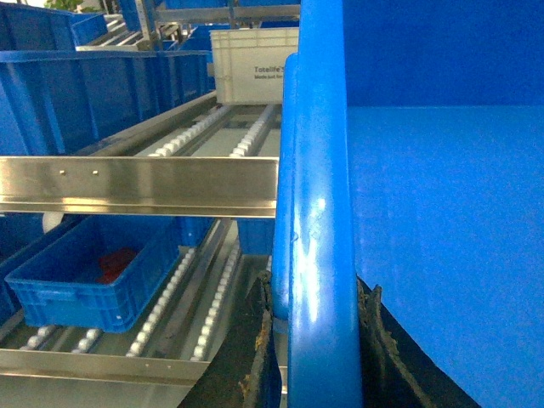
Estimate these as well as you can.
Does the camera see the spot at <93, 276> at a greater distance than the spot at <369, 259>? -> Yes
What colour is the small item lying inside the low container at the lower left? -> Reddish brown
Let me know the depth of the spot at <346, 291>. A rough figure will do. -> The estimated depth of the spot at <346, 291> from the camera is 3in.
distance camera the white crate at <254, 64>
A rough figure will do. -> The white crate at <254, 64> sits 46in from the camera.
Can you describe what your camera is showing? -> Dark gripper fingers are at the rim of a large blue bin on the right, with metal roller conveyors, more blue bins and a white container beyond it.
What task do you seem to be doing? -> Handling bins at a roller conveyor
